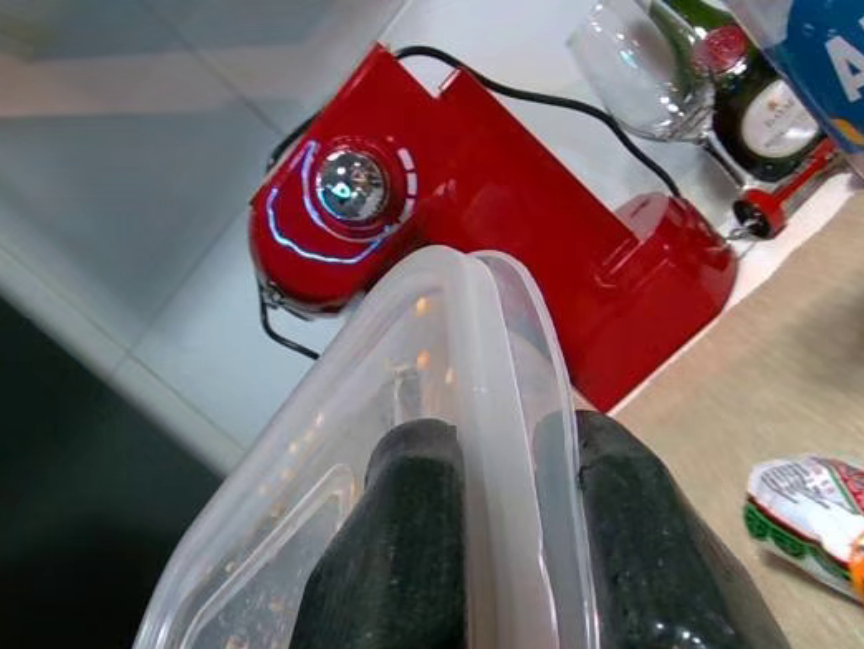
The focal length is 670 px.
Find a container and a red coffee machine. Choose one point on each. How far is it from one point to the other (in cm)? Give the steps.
Container: pixel (465, 348), depth ≈ 9.7 cm
Red coffee machine: pixel (399, 169), depth ≈ 42.9 cm
Offset in the image plane ≈ 13.9 cm
Depth offset = 42.9 - 9.7 = 33.2 cm
Straight-line distance = √(offset in the image plane² + depth offset²) = √(13.9² + 33.2²) = 36.0 cm
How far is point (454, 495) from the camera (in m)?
0.07
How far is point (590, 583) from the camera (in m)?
0.07
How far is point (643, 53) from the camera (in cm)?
49.5
